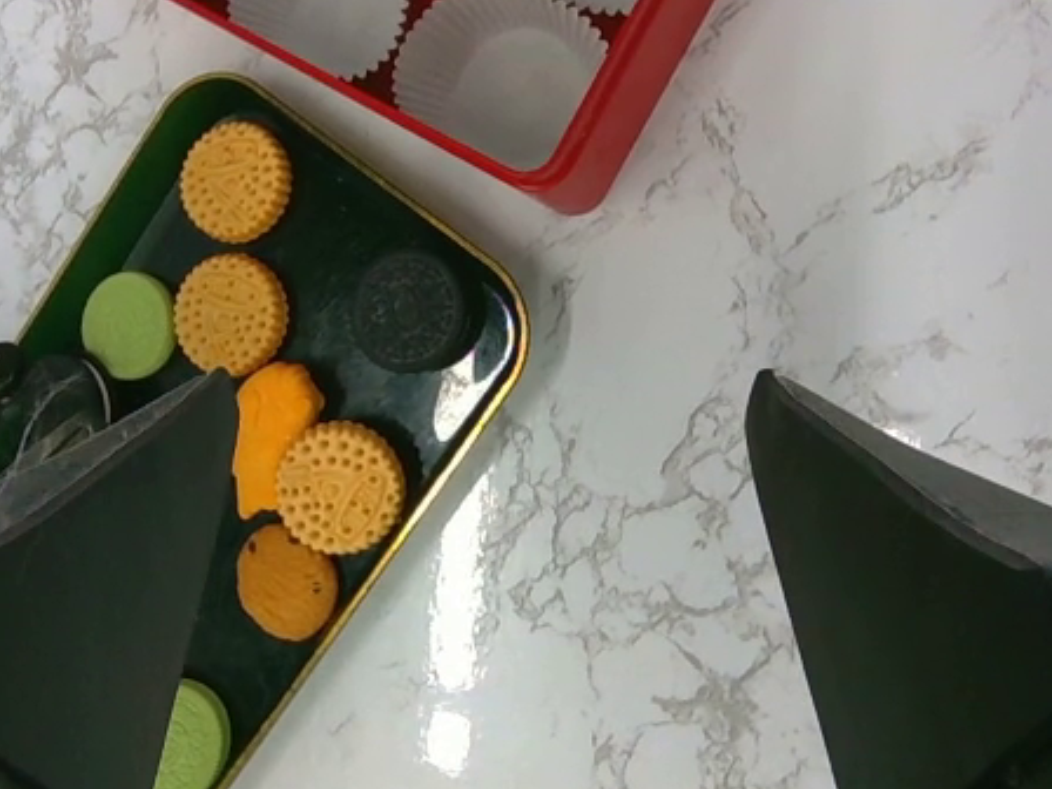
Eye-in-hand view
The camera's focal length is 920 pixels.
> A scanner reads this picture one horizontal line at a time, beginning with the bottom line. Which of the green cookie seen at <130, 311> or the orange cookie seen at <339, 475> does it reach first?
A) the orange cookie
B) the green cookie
A
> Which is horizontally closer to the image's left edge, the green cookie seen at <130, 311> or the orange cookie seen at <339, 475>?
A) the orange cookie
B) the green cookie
B
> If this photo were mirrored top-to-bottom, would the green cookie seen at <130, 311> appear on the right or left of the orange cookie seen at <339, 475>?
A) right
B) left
B
